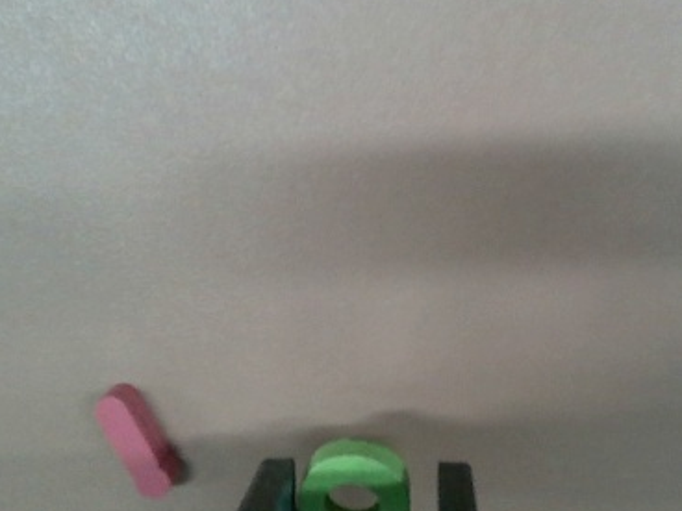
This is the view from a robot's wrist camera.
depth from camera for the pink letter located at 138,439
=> 7.1 inches
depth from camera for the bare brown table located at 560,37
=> 6.2 inches
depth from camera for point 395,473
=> 6.8 inches
